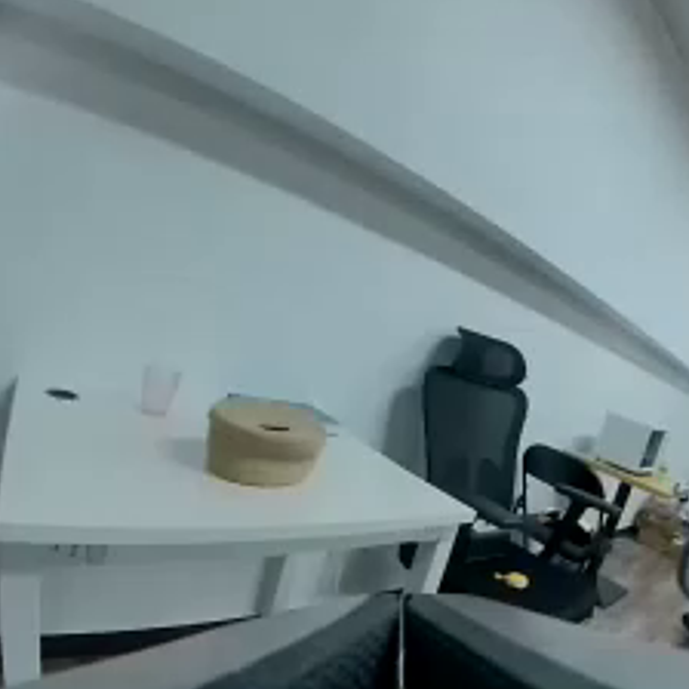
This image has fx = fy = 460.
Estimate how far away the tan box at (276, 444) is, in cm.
78.6
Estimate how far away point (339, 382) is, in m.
1.394
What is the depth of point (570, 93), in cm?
161.3
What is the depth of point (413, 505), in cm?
86.6
